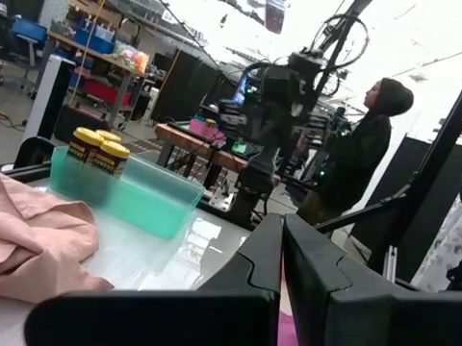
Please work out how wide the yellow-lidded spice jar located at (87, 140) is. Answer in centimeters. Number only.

5.0

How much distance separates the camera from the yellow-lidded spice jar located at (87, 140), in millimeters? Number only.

531

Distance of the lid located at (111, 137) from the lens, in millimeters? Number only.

582

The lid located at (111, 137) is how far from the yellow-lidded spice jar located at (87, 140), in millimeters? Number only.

55

